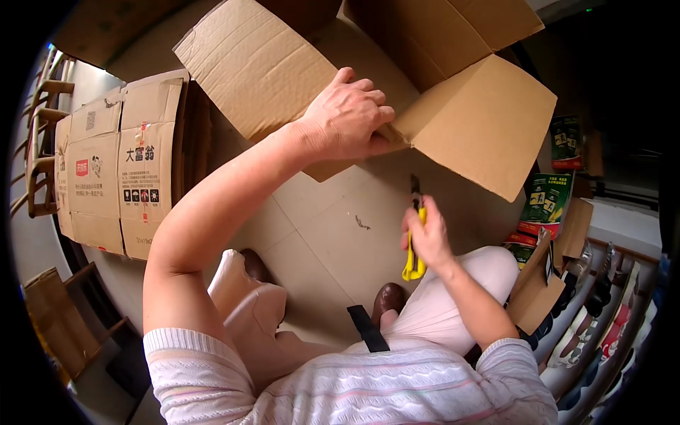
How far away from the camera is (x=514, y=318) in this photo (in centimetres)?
49.8

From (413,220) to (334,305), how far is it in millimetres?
416

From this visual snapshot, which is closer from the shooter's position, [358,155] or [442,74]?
[358,155]

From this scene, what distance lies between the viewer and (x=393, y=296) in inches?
23.30

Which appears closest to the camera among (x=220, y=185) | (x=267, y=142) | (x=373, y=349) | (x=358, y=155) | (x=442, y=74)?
(x=220, y=185)

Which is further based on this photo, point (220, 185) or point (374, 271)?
point (374, 271)

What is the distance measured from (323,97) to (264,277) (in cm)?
48.8

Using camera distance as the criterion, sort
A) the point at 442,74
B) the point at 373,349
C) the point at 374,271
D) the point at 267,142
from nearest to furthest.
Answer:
the point at 267,142, the point at 373,349, the point at 442,74, the point at 374,271

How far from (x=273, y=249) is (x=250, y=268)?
0.085 metres

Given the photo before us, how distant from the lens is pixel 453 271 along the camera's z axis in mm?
286

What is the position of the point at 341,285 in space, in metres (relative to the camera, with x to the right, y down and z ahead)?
(-0.005, 0.234, 0.603)

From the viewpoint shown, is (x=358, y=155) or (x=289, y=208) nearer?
(x=358, y=155)

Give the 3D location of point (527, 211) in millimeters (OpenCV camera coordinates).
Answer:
(741, 25, 646)

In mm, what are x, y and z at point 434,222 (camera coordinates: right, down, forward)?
(133, 26, 301)

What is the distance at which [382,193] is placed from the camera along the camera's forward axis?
58.6 centimetres

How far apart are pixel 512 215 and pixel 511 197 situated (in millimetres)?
669

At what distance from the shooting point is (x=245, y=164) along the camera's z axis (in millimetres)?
192

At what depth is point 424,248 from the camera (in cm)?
29.8

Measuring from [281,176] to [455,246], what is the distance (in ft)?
2.175

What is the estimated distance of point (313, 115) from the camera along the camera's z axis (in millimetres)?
218

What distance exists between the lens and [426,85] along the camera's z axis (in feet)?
1.615

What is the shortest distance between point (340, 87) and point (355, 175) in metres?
0.361

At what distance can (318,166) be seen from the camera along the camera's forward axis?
33.5 centimetres
